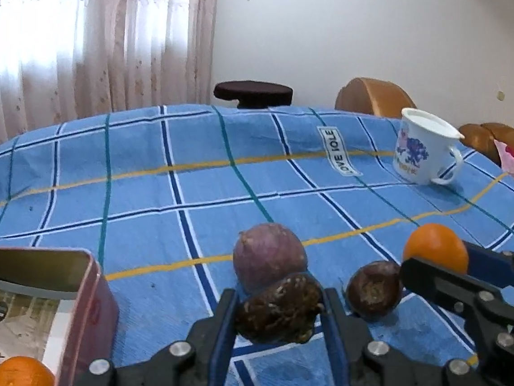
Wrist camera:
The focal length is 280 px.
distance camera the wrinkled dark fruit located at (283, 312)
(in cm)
10 cm

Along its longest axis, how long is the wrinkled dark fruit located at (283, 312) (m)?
0.03 m

